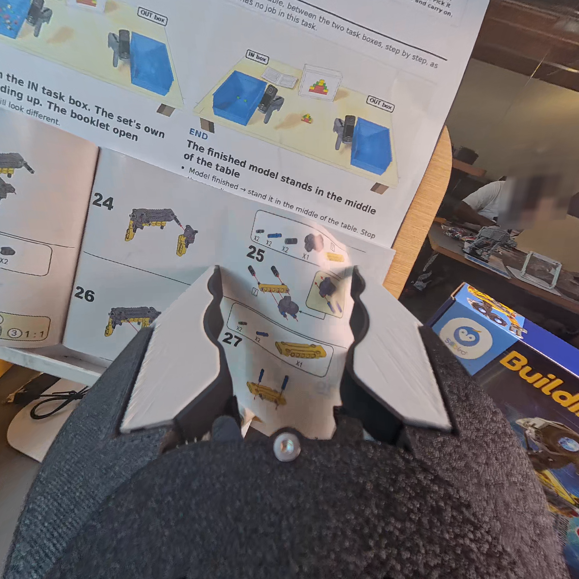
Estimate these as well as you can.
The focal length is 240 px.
<question>What depth would a depth sensor at the camera report for the blue set box at <501, 360> (inches)? Digits only.</question>
<answer>9.3</answer>
<question>Estimate depth: point <536, 316>. (in inches) Digits only.</question>
<answer>44.5</answer>
<question>Depth comparison between point <264, 411> and point <555, 257>: which is farther?</question>
<answer>point <555, 257></answer>
